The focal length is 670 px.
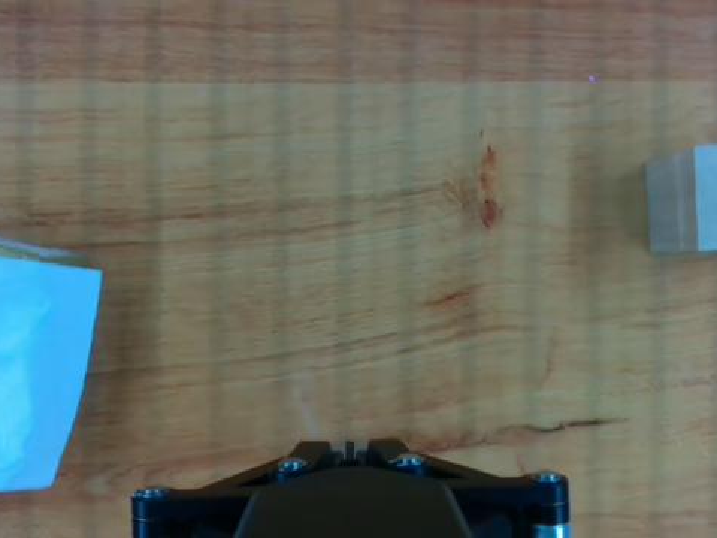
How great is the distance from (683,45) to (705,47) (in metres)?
0.015

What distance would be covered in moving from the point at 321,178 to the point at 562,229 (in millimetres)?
158

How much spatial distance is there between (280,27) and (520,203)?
0.190 metres

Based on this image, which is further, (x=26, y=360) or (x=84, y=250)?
(x=84, y=250)

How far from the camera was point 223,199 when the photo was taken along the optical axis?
0.432 m

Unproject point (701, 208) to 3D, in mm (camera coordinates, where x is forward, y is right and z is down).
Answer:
(376, 189, -33)

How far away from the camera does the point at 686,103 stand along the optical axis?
437mm

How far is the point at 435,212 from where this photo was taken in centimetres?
43.4

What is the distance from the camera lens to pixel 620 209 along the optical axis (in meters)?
0.436

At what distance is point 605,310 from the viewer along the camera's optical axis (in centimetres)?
43.6

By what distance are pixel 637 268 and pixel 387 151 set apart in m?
0.177

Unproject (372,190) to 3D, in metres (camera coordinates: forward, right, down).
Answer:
(0.433, 0.009, -0.050)

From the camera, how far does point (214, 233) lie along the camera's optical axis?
43.1cm

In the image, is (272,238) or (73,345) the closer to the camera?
(73,345)

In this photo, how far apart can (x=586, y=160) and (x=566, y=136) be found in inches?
0.78

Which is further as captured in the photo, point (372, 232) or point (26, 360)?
point (372, 232)

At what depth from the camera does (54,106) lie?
429mm

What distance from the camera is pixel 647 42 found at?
17.18 inches

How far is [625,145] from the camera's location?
43.6cm

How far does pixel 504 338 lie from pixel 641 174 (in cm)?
13.7

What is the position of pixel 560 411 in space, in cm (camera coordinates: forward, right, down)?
(43.5, 13.0, 9.2)
